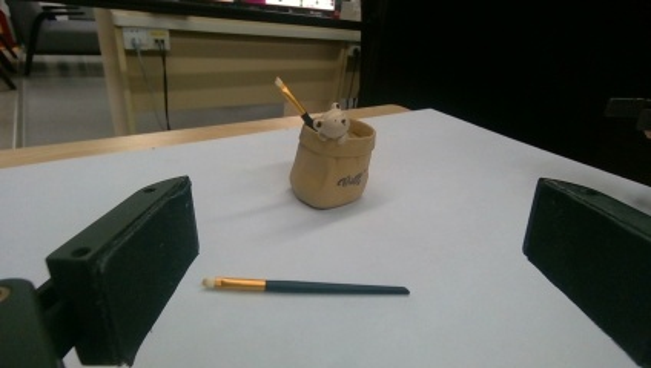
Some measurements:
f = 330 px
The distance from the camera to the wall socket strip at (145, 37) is 4ft.
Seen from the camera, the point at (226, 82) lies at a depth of 5ft.
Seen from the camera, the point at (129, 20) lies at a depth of 4ft.
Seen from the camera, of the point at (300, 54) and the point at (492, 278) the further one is the point at (300, 54).
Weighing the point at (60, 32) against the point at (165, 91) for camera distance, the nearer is the point at (165, 91).
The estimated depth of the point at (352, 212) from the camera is 1ft.
